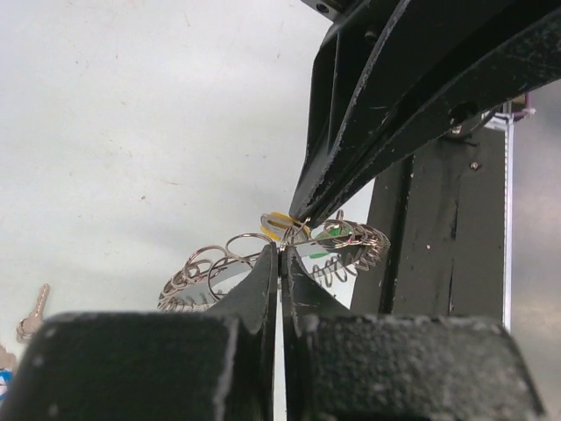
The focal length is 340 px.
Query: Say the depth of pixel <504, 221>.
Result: 40.3 cm.
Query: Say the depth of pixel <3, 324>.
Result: 31.9 cm.
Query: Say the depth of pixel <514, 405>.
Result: 3.0 cm.
